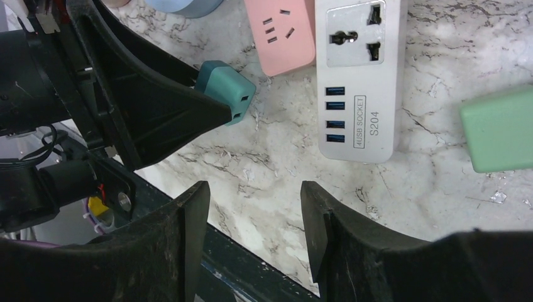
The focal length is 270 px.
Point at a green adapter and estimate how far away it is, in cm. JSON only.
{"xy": [500, 129], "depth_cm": 13.9}
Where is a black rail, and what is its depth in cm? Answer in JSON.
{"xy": [239, 270], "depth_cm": 31.9}
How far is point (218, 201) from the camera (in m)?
0.30
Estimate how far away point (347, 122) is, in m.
0.18
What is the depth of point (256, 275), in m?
0.31
